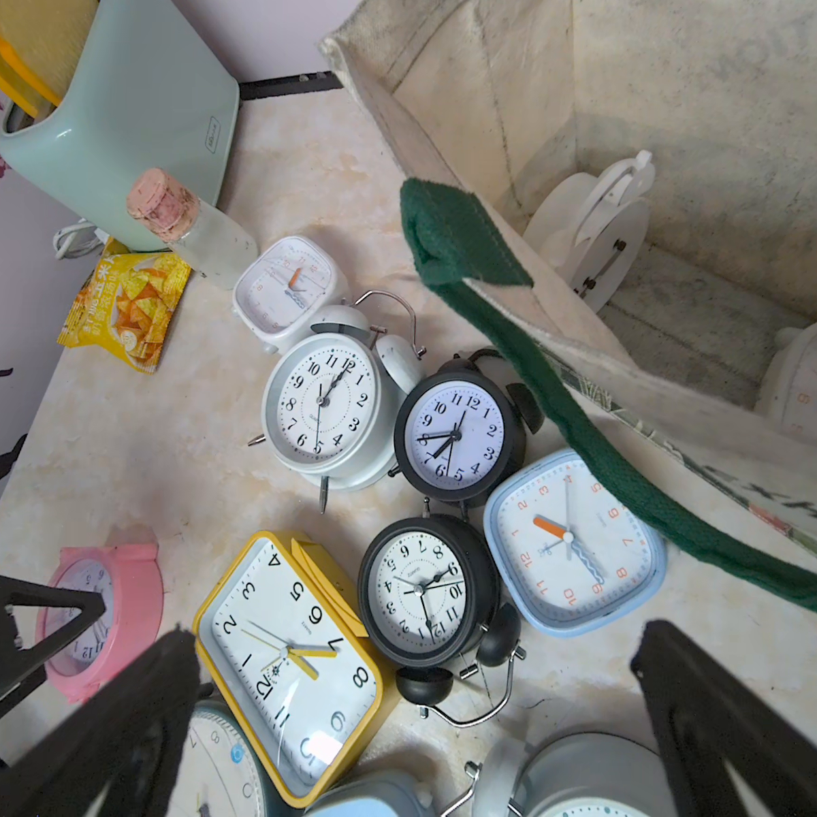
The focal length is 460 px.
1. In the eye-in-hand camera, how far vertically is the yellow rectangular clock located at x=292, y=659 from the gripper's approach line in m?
0.210 m down in the tool frame.
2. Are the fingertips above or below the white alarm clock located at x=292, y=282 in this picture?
In the picture, the fingertips are below the white alarm clock located at x=292, y=282.
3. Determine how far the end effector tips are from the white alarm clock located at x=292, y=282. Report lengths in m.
0.373 m from the fingertips.
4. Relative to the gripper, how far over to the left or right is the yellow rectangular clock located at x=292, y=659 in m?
0.090 m left.
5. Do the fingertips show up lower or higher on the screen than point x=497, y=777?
The fingertips are higher in the 2D image.
